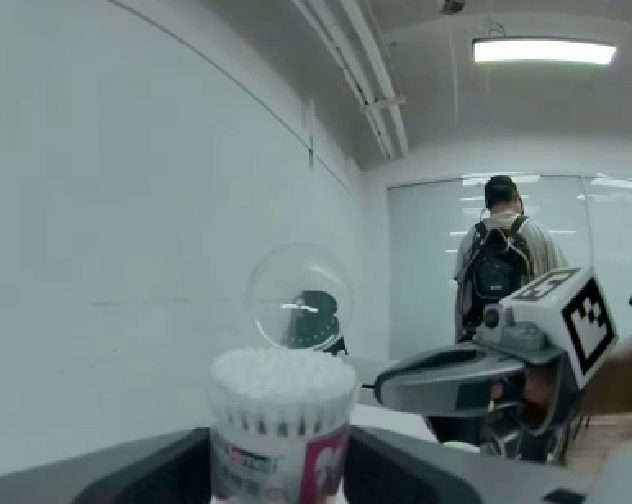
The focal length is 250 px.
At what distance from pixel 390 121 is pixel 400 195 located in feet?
2.662

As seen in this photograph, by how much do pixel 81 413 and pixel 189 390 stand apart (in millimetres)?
363

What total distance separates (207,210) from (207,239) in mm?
114

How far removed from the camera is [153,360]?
58.9 centimetres

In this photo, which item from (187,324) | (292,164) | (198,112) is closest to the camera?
(187,324)

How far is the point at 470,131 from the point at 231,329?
3200 millimetres

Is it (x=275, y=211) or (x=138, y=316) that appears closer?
(x=138, y=316)

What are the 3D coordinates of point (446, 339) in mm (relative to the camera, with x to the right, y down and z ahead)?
(1361, 838, 2319)

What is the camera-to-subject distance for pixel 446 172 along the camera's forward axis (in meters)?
2.660

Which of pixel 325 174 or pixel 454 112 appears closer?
pixel 325 174

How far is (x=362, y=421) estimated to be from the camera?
52.7 centimetres

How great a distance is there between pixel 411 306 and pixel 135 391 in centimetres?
255.7

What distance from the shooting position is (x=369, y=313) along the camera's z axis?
2.682m

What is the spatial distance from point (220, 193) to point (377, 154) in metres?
2.535

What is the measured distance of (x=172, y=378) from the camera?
2.077 feet

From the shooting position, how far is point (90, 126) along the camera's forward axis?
0.515m

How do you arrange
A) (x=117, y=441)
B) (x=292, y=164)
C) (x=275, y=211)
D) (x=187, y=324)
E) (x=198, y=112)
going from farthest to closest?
(x=292, y=164) → (x=275, y=211) → (x=198, y=112) → (x=187, y=324) → (x=117, y=441)

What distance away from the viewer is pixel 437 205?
264.2 centimetres

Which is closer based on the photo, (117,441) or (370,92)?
(117,441)

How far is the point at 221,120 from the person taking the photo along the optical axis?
1015 millimetres

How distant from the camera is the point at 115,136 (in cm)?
58.4

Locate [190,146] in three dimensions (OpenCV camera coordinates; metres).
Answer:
(-0.450, -0.415, 0.851)

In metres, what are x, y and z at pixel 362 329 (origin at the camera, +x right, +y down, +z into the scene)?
(0.510, 0.808, 2.523)
